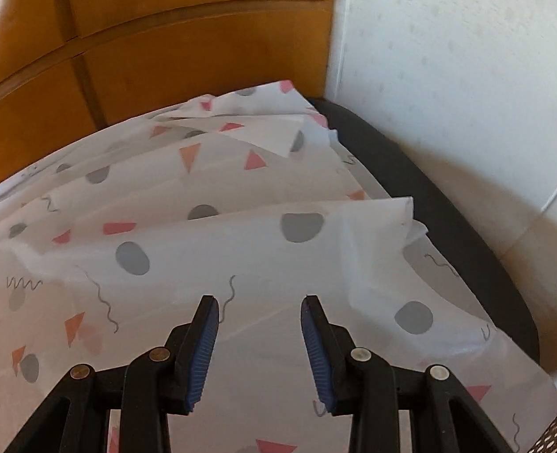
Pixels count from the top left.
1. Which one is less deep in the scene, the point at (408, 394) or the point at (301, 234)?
The point at (408, 394), by the look of it.
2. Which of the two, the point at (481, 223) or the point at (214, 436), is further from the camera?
Farther: the point at (481, 223)
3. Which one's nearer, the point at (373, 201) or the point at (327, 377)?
The point at (327, 377), by the look of it.
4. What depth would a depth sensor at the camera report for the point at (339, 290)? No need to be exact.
It's 207 millimeters away.
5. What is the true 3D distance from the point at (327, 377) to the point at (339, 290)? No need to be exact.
I'd say 139 millimeters.
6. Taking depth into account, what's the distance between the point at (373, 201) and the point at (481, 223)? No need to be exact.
Just about 211 millimeters.
